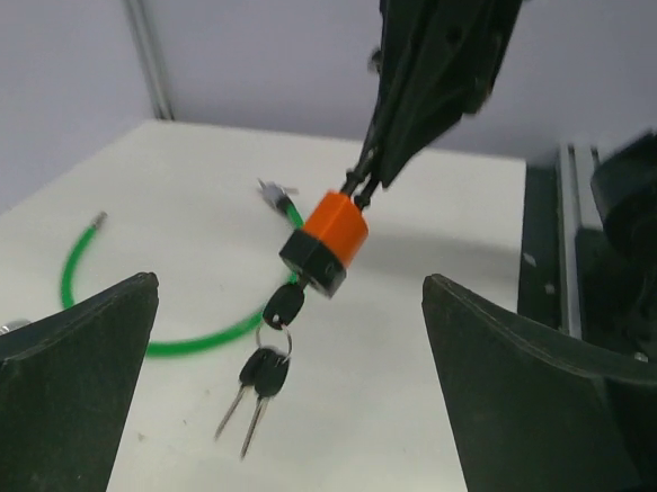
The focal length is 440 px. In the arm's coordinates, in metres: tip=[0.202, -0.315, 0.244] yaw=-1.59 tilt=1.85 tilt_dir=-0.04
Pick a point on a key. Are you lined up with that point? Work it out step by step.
Key: at (269, 379)
Where the gripper would land if lowered vertically: below the image
Offset right in the image ≈ -0.016 m
Offset up in the image ≈ 0.021 m
Image right, in the arm's axes = (cos(yaw), sin(yaw)) = (cos(-1.59), sin(-1.59)) = (-0.019, -1.000)
Image up, in the arm's axes = (-sin(yaw), cos(yaw)) = (1.000, -0.019)
Move = offset right × image right + offset up × image up = -0.016 × (-0.019, -1.000) + 0.021 × (1.000, -0.019) = (0.021, 0.016) m
Target = tip + move = (0.202, -0.315) + (0.021, 0.016) = (0.223, -0.299) m
Length of the move = √(0.021² + 0.016²) = 0.026 m
Lined up (within 0.02 m)? 0.026 ≥ 0.02, so no
